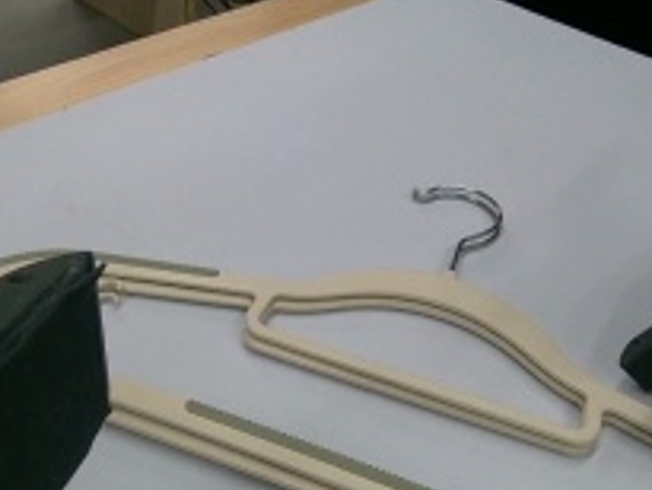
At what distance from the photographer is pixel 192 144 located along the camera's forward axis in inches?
16.63

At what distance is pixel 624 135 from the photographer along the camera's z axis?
0.463m

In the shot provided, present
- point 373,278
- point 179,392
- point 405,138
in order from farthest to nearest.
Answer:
1. point 405,138
2. point 373,278
3. point 179,392

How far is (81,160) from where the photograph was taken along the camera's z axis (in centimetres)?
40.3

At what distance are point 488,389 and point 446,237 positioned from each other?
0.332ft

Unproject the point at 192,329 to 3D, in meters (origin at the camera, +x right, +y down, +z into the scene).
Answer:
(-0.060, 0.038, 0.310)

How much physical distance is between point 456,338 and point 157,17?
1.673 meters

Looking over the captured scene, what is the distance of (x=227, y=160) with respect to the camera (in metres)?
0.413

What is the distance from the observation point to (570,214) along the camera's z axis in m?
0.392

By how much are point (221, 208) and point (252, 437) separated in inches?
5.93

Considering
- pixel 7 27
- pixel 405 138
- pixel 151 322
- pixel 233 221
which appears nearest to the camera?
pixel 151 322

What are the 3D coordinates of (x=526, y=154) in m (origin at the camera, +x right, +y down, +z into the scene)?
(0.127, -0.058, 0.438)

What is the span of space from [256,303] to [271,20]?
1.219ft

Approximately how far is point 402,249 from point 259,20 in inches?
13.15

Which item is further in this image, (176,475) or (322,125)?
(322,125)

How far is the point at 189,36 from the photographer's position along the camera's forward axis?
0.579 meters

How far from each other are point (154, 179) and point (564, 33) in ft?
1.263

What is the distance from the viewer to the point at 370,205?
0.388 m

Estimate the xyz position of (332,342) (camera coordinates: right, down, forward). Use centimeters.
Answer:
(0.3, 4.4, 31.1)

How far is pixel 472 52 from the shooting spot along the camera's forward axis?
0.546 metres

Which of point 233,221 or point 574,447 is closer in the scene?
point 574,447

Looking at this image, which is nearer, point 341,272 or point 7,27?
point 341,272

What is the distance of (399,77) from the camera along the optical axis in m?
0.507
